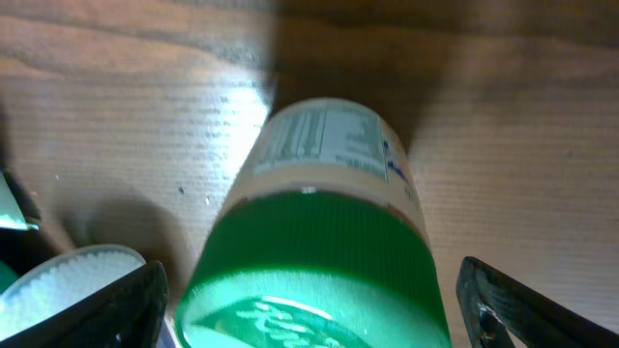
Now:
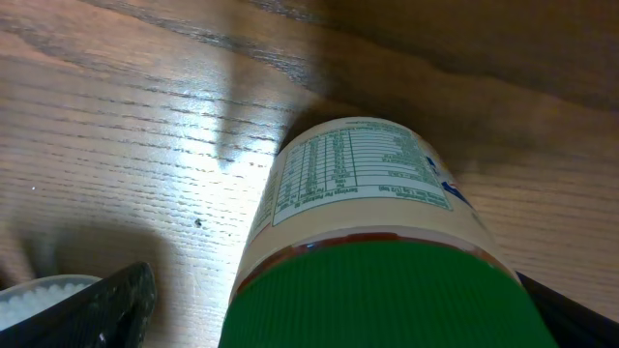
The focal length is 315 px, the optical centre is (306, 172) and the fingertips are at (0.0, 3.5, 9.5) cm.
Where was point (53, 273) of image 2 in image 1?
[88, 242]
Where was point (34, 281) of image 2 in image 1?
[75, 251]
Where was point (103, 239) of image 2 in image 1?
[116, 212]
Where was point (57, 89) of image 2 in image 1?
[52, 95]
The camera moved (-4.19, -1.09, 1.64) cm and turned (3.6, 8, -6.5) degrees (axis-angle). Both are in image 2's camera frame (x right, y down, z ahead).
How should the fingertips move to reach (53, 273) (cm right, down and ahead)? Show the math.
In image 1: (88, 242)
Lens distortion: small
Without the rotation = (88, 242) rotated by (-3.6, -8, 6.5) degrees = (2, 241)
Parallax in x = 2 - 53 = -51 px
Pixels from centre = 2 - 306 = -304 px
Depth = (focal length * move right - pixels from centre * move ahead) / parallax = (315 * (-4.19) - (-304) * 1.64) / (-51) = (-1319.85 - (-498.56)) / (-51) = -821.29 / (-51) = 16.1 cm
Right of the camera: about -13.1 cm
Down from the camera: about 5.2 cm
From the fingertips = (right, down, depth) - fingertips = (-13.1, 5.2, 16.1) - (0.0, 3.5, 9.5) = (-13.1, 1.7, 6.6) cm
Between the fingers? no
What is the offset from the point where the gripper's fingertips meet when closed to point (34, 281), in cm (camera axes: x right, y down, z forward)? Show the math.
In image 1: (75, 251)
Lens distortion: small
Without the rotation = (75, 251) rotated by (-3.6, -8, 6.5) degrees = (-16, 251)
Parallax in x = -16 - 34 = -50 px
Pixels from centre = -16 - 306 = -322 px
Depth = (focal length * move right - pixels from centre * move ahead) / parallax = (315 * (-4.19) - (-322) * 1.64) / (-50) = (-1319.85 - (-528.08)) / (-50) = -791.77 / (-50) = 15.8 cm
Right of the camera: about -13.8 cm
Down from the camera: about 5.6 cm
From the fingertips = (right, down, depth) - fingertips = (-13.8, 5.6, 15.8) - (0.0, 3.5, 9.5) = (-13.8, 2.1, 6.3) cm
Between the fingers? no
